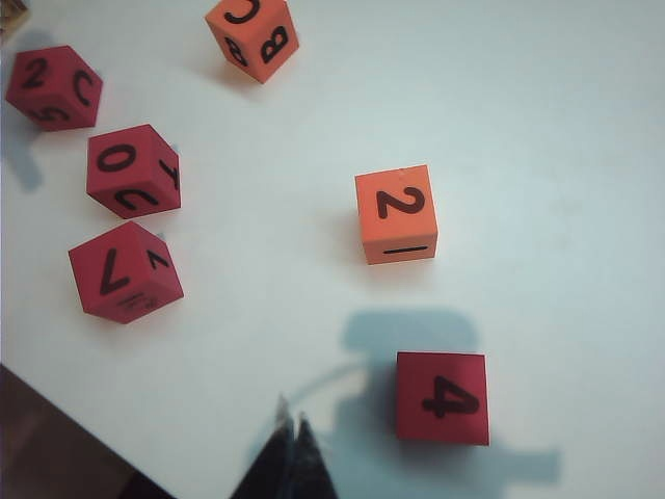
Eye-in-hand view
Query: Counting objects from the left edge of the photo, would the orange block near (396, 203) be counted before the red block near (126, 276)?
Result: No
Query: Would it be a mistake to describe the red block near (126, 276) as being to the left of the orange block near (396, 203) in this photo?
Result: No
